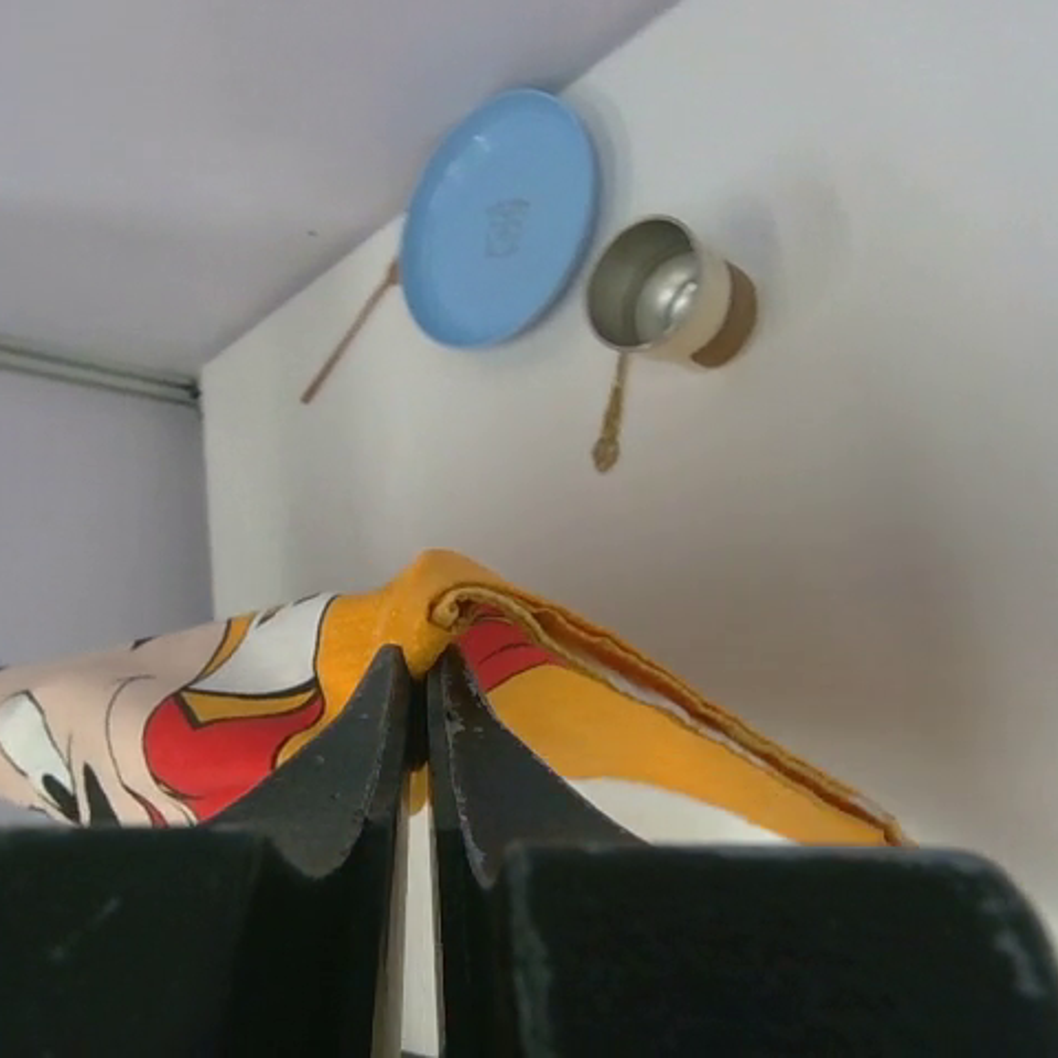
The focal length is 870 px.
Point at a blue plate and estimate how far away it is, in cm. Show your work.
Position in the image: (499, 225)
Edges: (441, 340), (560, 101)
Size in the image = √((560 − 441)² + (340 − 101)²) = 267 px
Physical size ≈ 19.6 cm
Distance = focal length × physical size / size in the image = 870 × 19.6 / 267 = 63.9 cm
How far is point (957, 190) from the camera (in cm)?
44.6
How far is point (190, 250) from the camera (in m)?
0.813
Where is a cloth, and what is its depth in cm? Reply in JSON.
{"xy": [157, 728], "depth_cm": 23.6}
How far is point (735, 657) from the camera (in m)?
0.512
